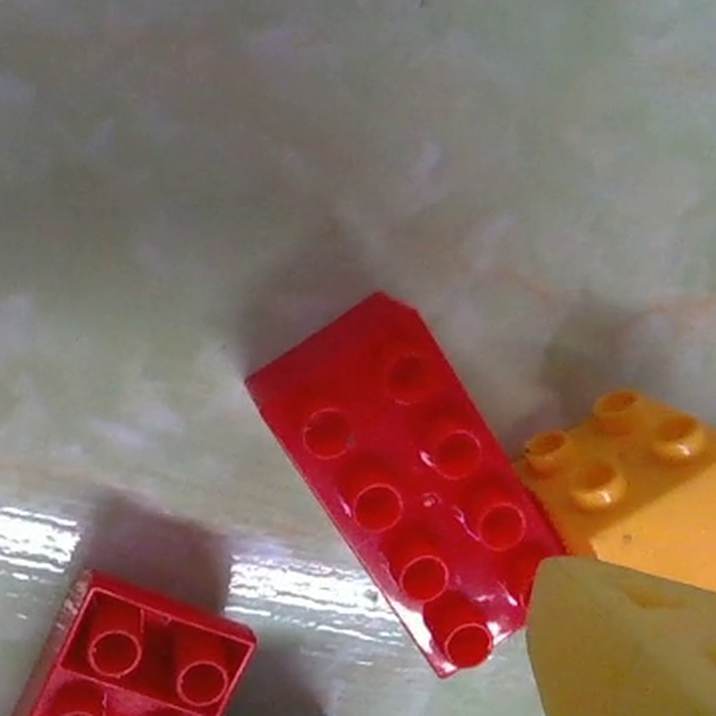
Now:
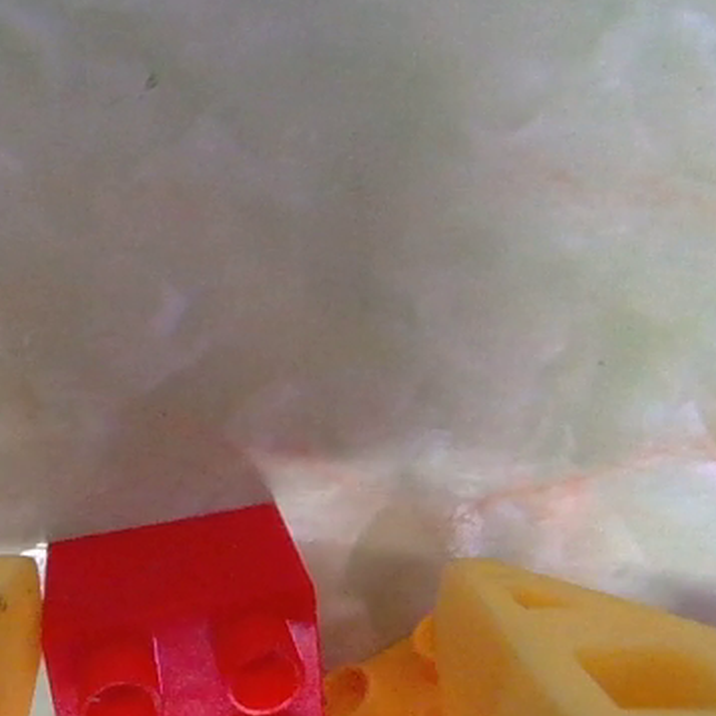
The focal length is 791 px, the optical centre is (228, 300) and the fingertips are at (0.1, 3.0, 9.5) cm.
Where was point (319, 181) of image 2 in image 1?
[530, 70]
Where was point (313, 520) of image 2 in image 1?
[521, 321]
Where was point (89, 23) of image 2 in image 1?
out of view
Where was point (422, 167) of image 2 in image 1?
[598, 62]
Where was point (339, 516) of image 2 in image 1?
[538, 320]
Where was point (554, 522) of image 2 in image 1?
[693, 335]
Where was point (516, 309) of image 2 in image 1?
[663, 168]
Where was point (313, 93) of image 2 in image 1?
[527, 9]
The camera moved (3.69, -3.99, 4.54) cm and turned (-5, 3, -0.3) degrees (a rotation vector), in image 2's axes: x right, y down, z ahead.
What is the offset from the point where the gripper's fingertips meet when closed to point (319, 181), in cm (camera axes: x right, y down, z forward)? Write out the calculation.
Match in image 1: (530, 70)
Lens distortion: small
Without the rotation = (530, 70) rotated by (5, -3, 0.3) degrees = (493, 0)
Shift in y = 0 − 181 = -181 px
Pixels from centre = 0 − 300 = -300 px
Depth = (focal length × move down − pixels from centre × move ahead) ÷ shift = (791 × (-3.99) − (-300) × 4.54) ÷ (-181) = (-3156.09 − (-1362)) ÷ (-181) = -1794.09 ÷ (-181) = 9.9 cm
Right of the camera = (x − centre x) × depth ÷ focal length = (319 − 228) × 9.9 ÷ 791 = 1.1 cm
Down from the camera = (y − centre y) × depth ÷ focal length = (181 − 300) × 9.9 ÷ 791 = -1.5 cm
From the fingertips = (right, down, depth) − fingertips = (1.1, -1.5, 9.9) − (0.1, 3.0, 9.5) = (1.0, -4.5, 0.4) cm
Would closing now pinch that exact spot? no
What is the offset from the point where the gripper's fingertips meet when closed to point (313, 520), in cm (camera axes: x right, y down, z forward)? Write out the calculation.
Match in image 1: (521, 321)
Lens distortion: small
Without the rotation = (521, 321) rotated by (5, -3, 0.3) degrees = (475, 254)
Shift in y = 254 − 520 = -266 px
Pixels from centre = 254 − 300 = -46 px
Depth = (focal length × move down − pixels from centre × move ahead) ÷ shift = (791 × (-3.99) − (-46) × 4.54) ÷ (-266) = (-3156.09 − (-208.84)) ÷ (-266) = -2947.25 ÷ (-266) = 11.1 cm
Right of the camera = (x − centre x) × depth ÷ focal length = (313 − 228) × 11.1 ÷ 791 = 1.2 cm
Down from the camera = (y − centre y) × depth ÷ focal length = (520 − 300) × 11.1 ÷ 791 = 3.1 cm
From the fingertips = (right, down, depth) − fingertips = (1.2, 3.1, 11.1) − (0.1, 3.0, 9.5) = (1.1, 0.1, 1.6) cm
Would closing now pinch that exact spot? maybe
